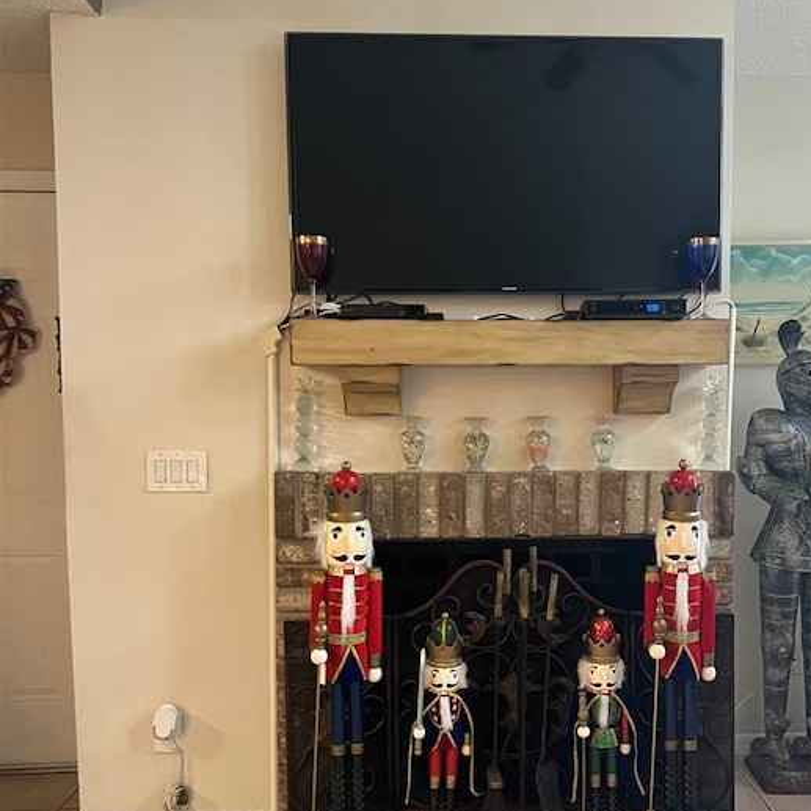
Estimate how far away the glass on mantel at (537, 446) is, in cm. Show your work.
Opposite edges: (537, 416), (537, 470)
Actual size ≈ 15.2 cm
Size in pixels = 470 − 416 = 54 px
Focal length ≈ 860 px
Distance from the camera = focal length × actual size / size in pixels = 860 × 15.2 / 54 = 242.1 cm
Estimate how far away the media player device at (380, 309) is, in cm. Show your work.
Opposite edges: (317, 312), (442, 313)
Actual size ≈ 33.2 cm
Size in pixels = √((442 − 317)² + (313 − 312)²) = 125 px
Distance from the camera = focal length × actual size / size in pixels = 860 × 33.2 / 125 = 228.4 cm
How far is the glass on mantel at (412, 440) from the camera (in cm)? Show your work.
Opposite edges: (412, 416), (412, 470)
Actual size ≈ 15.3 cm
Size in pixels = 470 − 416 = 54 px
Distance from the camera = focal length × actual size / size in pixels = 860 × 15.3 / 54 = 243.7 cm
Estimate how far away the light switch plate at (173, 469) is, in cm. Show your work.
Opposite edges: (146, 471), (208, 471)
Actual size ≈ 17.9 cm
Size in pixels = 208 − 146 = 62 px
Distance from the camera = focal length × actual size / size in pixels = 860 × 17.9 / 62 = 248.3 cm
